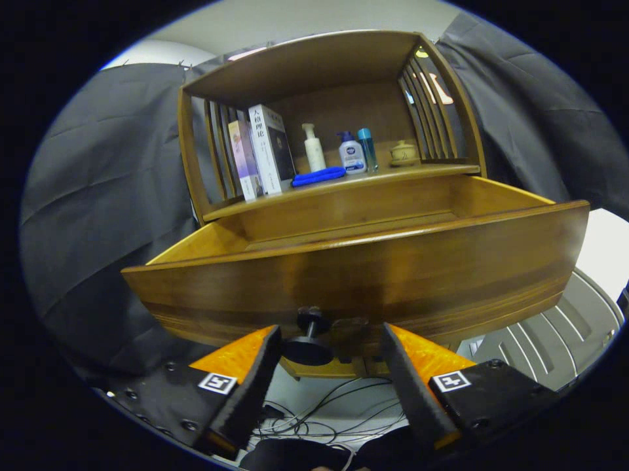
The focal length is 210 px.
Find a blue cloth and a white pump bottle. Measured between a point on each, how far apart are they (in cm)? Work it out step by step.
Blue cloth: at (319, 176), depth ≈ 49.6 cm
White pump bottle: at (313, 148), depth ≈ 52.3 cm
Difference in the image plane ≈ 11.0 cm
Depth difference = 52.3 - 49.6 = 2.7 cm
Straight-line distance = √(difference in the image plane² + depth difference²) = √(11.0² + 2.7²) = 11.3 cm
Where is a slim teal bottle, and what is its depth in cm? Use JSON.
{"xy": [367, 149], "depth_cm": 51.7}
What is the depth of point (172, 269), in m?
0.16
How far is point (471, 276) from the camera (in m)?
0.14
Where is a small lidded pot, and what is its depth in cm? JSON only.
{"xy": [403, 154], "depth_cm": 49.5}
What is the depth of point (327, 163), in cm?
63.1
